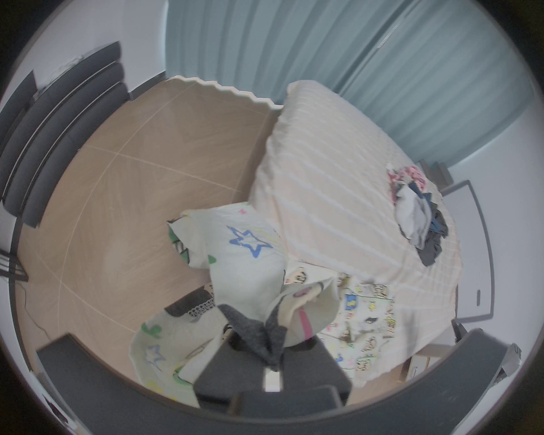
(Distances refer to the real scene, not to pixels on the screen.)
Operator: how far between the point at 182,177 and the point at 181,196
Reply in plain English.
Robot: Straight-line distance, the point at 182,177 to the point at 181,196: 0.11 m.
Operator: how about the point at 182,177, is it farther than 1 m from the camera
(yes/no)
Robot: no
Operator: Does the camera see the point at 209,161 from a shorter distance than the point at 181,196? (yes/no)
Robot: no
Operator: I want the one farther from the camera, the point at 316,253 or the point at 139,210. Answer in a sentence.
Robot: Of the point at 316,253 and the point at 139,210, the more remote from the camera is the point at 139,210.
